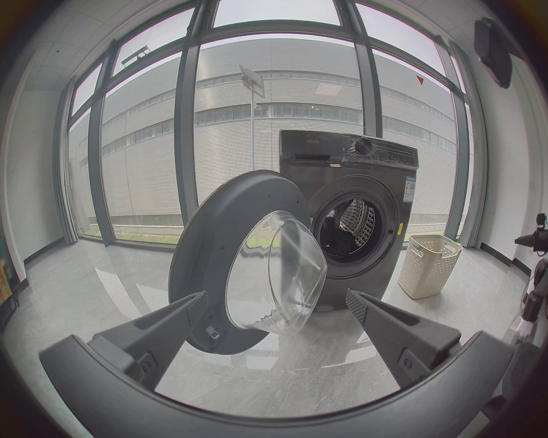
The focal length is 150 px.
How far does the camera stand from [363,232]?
2.030 ft

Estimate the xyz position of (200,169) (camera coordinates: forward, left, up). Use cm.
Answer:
(110.5, 59.6, 40.1)

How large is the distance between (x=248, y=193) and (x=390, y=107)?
141.9 centimetres

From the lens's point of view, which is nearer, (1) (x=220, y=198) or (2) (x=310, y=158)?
(1) (x=220, y=198)

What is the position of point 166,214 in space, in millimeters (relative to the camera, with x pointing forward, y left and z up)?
(1237, 1027, 40)

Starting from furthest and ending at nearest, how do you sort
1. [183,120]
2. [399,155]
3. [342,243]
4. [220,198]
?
[183,120] → [342,243] → [399,155] → [220,198]

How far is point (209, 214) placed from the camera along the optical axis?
18.9 cm

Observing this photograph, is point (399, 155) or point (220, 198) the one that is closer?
point (220, 198)

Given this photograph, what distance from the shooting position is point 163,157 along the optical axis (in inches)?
41.56

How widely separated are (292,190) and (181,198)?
101.1 centimetres

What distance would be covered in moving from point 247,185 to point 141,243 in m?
1.809

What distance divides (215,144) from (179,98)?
0.462 metres

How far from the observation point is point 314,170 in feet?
1.533

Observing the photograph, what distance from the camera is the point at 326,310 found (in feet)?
2.199

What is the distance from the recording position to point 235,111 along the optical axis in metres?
0.961

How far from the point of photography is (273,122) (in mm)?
984

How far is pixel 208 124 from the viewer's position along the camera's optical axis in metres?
0.994

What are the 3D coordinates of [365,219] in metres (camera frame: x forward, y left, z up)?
(0.588, -0.403, -0.002)

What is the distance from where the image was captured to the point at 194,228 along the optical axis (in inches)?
7.12

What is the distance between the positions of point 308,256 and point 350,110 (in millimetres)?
1216

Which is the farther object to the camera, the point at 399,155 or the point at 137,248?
the point at 137,248

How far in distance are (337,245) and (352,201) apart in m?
0.212

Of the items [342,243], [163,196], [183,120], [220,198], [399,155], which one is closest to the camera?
[220,198]
